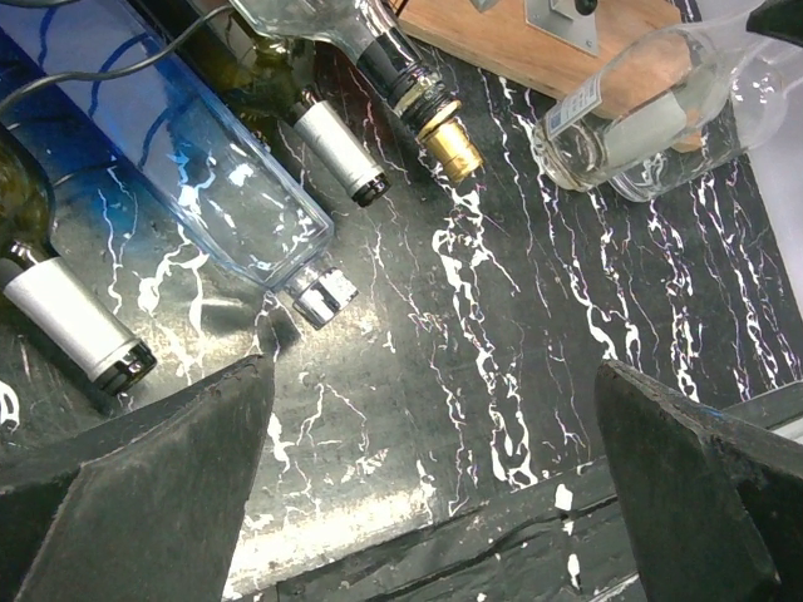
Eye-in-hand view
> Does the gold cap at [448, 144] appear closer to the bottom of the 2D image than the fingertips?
no
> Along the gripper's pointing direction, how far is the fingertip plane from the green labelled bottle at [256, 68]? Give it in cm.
24.0
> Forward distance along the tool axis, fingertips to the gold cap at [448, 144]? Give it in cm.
27.1
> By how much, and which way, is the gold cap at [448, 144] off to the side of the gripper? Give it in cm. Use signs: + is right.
0.8
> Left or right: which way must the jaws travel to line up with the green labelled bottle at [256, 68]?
left
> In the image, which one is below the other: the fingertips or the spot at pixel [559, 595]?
the spot at pixel [559, 595]
